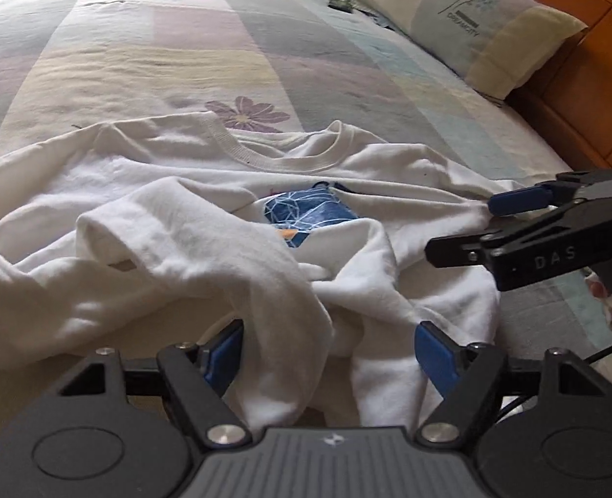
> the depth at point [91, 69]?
Roughly 35.3 centimetres
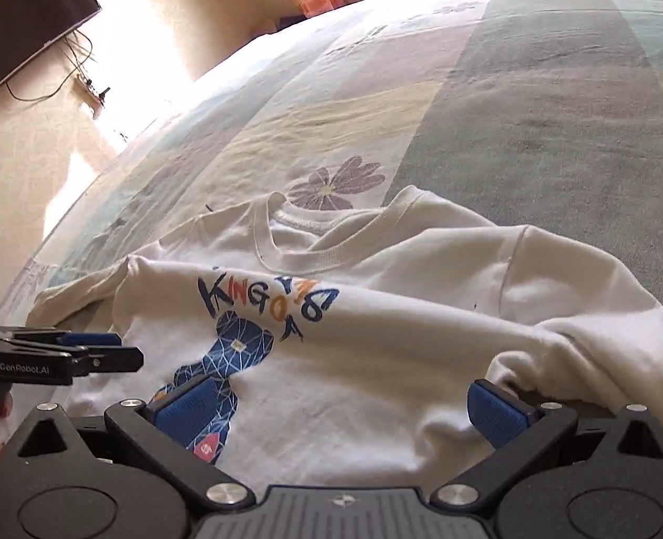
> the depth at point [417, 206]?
Roughly 25.4 centimetres
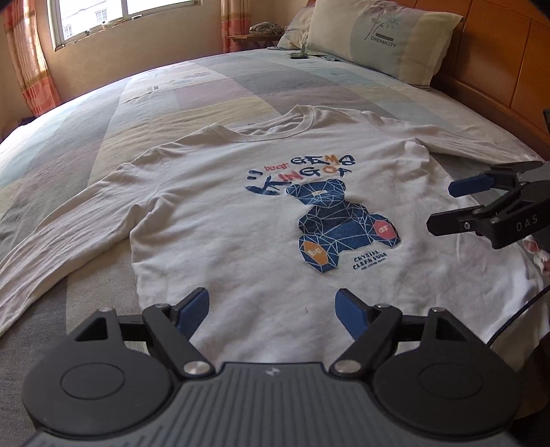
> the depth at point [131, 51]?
Roughly 156.2 centimetres
